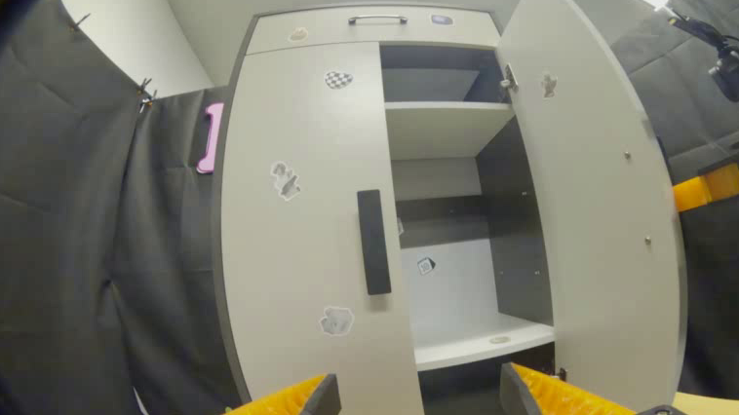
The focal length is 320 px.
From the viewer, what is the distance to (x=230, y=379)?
832 mm

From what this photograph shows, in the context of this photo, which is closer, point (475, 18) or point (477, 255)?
point (475, 18)

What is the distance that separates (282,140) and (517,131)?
0.423 m

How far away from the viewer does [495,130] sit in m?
0.611

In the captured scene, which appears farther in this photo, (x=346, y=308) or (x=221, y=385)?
(x=221, y=385)

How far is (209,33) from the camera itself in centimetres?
184.9

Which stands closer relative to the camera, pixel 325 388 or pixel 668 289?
pixel 325 388

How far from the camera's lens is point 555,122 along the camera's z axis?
15.09 inches

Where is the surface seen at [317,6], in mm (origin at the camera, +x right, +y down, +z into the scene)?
(-140, -521, 571)

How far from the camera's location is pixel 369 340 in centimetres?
39.6

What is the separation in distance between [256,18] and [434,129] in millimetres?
517

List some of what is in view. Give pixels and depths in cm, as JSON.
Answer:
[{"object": "grey shoe cabinet", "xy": [369, 24], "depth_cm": 54.9}, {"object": "black vertical handle", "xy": [374, 242], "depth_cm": 39.3}]

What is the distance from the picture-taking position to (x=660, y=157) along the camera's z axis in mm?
205

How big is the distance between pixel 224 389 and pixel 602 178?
1207 millimetres

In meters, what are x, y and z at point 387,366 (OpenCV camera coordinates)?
(0.018, 0.254, 0.387)

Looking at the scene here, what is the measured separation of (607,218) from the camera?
294mm

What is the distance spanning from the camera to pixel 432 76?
0.665 m

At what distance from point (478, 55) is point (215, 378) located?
1301mm
